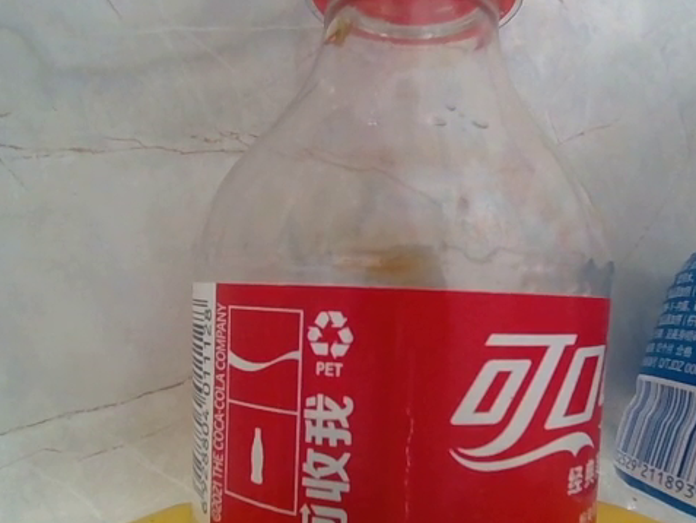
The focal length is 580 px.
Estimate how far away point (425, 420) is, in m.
0.065
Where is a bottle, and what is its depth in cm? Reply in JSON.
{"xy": [404, 270], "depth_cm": 6.7}
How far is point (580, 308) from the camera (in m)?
0.072
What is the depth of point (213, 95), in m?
0.110
